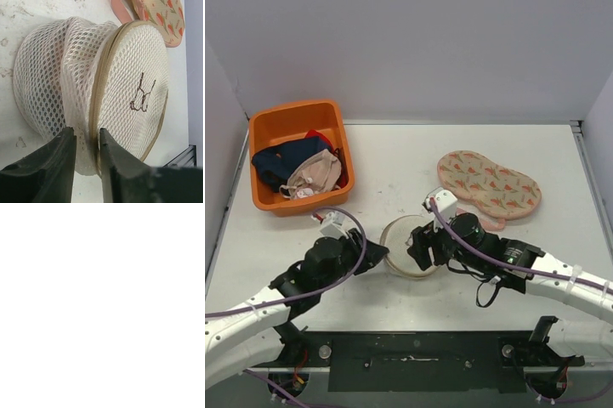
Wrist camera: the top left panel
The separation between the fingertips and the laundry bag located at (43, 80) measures 2.5 in.
